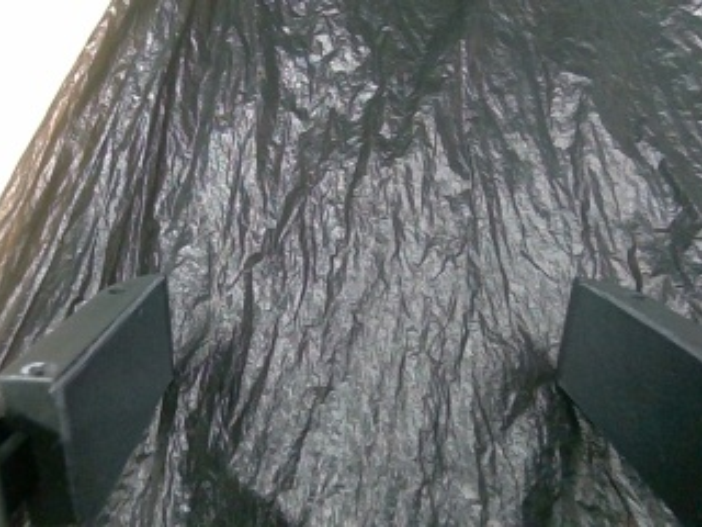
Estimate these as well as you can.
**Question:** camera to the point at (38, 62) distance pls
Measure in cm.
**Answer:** It's roughly 14.2 cm from the lens.

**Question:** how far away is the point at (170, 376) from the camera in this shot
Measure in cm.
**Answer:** 8.8 cm from the camera.

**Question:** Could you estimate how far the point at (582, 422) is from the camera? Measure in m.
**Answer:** 0.092 m from the camera.

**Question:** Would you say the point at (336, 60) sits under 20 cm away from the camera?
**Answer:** Yep.

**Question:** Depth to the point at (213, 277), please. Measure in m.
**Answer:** Maybe 0.102 m.

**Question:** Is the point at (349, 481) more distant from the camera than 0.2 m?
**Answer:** Nope.

